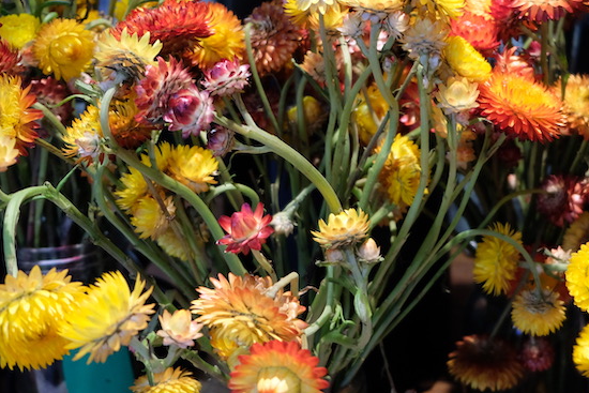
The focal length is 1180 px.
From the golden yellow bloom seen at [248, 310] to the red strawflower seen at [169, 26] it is 19.1 cm.
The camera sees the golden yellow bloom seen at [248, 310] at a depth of 67.2 cm.
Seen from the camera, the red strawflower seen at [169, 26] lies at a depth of 73.6 cm.
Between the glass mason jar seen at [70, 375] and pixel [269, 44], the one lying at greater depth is the glass mason jar seen at [70, 375].
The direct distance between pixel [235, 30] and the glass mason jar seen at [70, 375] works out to 34.9 cm.
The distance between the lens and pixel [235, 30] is 82.4 cm.
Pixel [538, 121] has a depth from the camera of 75.1 cm.
